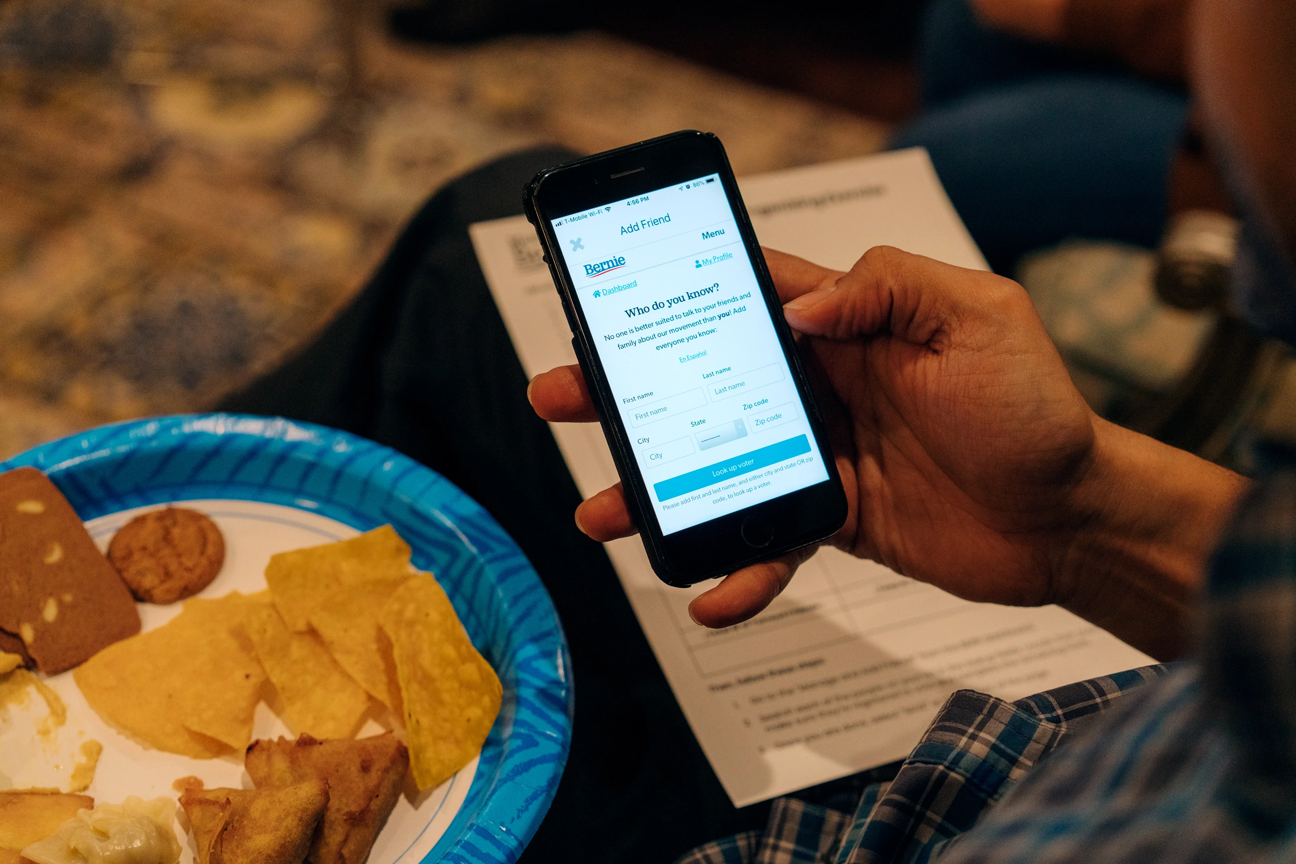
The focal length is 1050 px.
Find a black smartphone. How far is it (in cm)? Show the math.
Position in the image: (688, 356)
Edges: (614, 150), (762, 558)
Span in pixels = √((762 − 614)² + (558 − 150)²) = 434 px
Actual span ≈ 15.1 cm
Distance = focal length × actual span ÷ span in pixels = 1050 × 15.1 ÷ 434 = 36.5 cm
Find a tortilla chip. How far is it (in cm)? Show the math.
Position in the image: (439, 682)
Edges: (419, 578), (455, 770)
Span in pixels = √((455 − 419)² + (770 − 578)²) = 195 px
Actual span ≈ 6.2 cm
Distance = focal length × actual span ÷ span in pixels = 1050 × 6.2 ÷ 195 = 33.4 cm
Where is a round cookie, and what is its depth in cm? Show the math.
Position in the image: (167, 555)
Edges: (109, 560), (224, 545)
Span in pixels = √((224 − 109)² + (560 − 545)²) = 116 px
Actual span ≈ 4.0 cm
Distance = focal length × actual span ÷ span in pixels = 1050 × 4.0 ÷ 116 = 36.2 cm
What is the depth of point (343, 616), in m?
0.349
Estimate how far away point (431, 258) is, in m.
0.469
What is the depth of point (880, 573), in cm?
41.7
